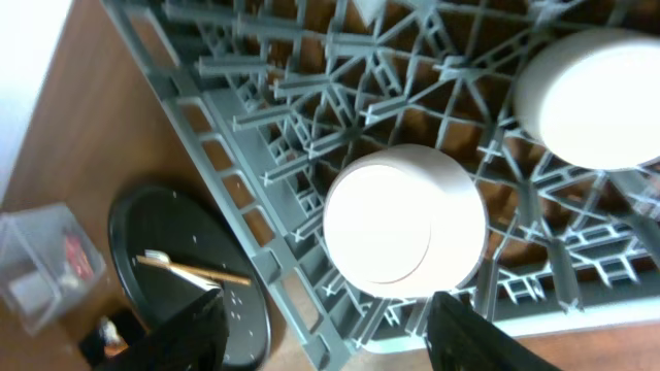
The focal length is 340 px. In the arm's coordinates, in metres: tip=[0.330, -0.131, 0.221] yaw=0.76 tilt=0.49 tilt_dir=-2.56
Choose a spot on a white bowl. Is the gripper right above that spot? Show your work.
White bowl: pixel (404, 216)
Going straight down, the gripper lands at: (433, 171)
Error right in the image ≈ -0.015 m
Error up in the image ≈ -0.033 m
Image right, in the arm's axes = (cos(yaw), sin(yaw)) = (cos(0.76), sin(0.76)) = (0.725, 0.689)
Image up, in the arm's axes = (-sin(yaw), cos(yaw)) = (-0.689, 0.725)
Move = error right · image right + error up · image up = -0.015 · (0.725, 0.689) + (-0.033) · (-0.689, 0.725) = (0.012, -0.034) m
New position = tip + move = (0.330, -0.131) + (0.012, -0.034) = (0.342, -0.165) m
Distance to move = √(0.012² + (-0.034)²) = 0.036 m
Lined up (within 0.02 m)? 0.036 ≥ 0.02, so no
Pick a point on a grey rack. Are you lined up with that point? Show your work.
Grey rack: pixel (283, 138)
Going straight down, the gripper lands at: (433, 171)
Error right in the image ≈ -0.166 m
Error up in the image ≈ -0.008 m (as if seen from straight overhead; perspective puts the point's pixel above the landing spot)
Image right, in the arm's axes = (cos(yaw), sin(yaw)) = (cos(0.76), sin(0.76)) = (0.725, 0.689)
Image up, in the arm's axes = (-sin(yaw), cos(yaw)) = (-0.689, 0.725)
Move = error right · image right + error up · image up = -0.166 · (0.725, 0.689) + (-0.008) · (-0.689, 0.725) = (-0.115, -0.120) m
New position = tip + move = (0.330, -0.131) + (-0.115, -0.120) = (0.215, -0.251) m
Distance to move = √((-0.115)² + (-0.120)²) = 0.166 m
Lined up (within 0.02 m)? 0.166 ≥ 0.02, so no
